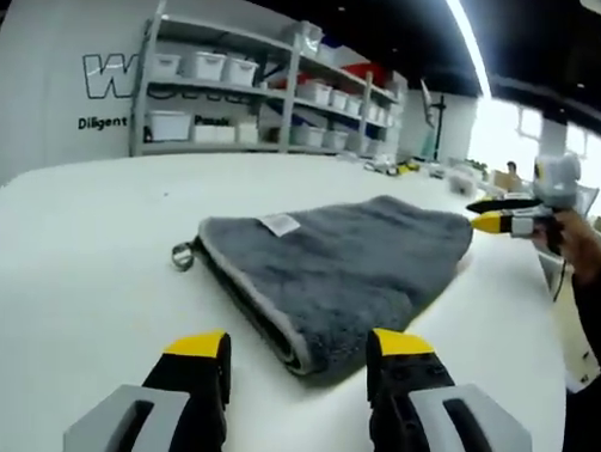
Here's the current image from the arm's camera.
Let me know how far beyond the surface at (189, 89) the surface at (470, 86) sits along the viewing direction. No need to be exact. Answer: About 6 ft.
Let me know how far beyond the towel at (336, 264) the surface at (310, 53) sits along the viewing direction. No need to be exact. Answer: About 7 ft.
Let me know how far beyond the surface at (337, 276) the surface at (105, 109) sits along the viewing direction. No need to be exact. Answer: About 5 ft.
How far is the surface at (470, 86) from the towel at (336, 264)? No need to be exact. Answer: About 20 ft.
